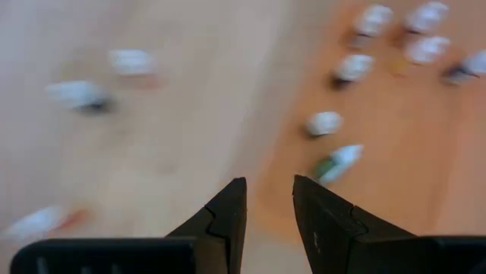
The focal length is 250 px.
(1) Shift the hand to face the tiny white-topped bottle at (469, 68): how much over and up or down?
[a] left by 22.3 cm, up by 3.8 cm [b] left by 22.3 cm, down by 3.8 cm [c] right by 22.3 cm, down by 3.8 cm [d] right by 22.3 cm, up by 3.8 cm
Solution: d
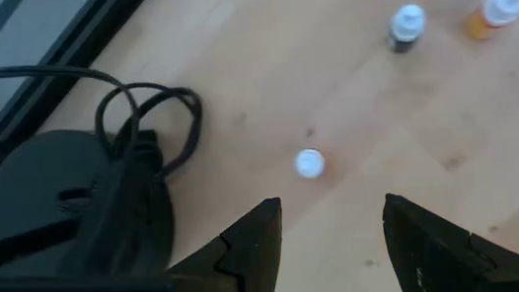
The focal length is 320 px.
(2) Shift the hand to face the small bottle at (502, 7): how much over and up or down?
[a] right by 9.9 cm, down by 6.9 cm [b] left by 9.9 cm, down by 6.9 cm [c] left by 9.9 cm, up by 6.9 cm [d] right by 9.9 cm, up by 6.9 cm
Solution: d
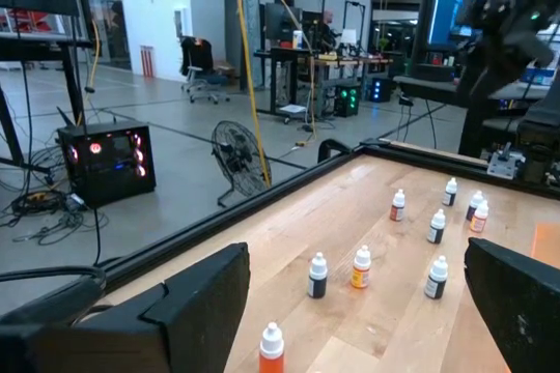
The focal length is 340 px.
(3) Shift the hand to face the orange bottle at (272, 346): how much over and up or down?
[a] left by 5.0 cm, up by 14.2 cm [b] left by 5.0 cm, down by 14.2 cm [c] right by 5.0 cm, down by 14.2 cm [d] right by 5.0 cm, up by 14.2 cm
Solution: b
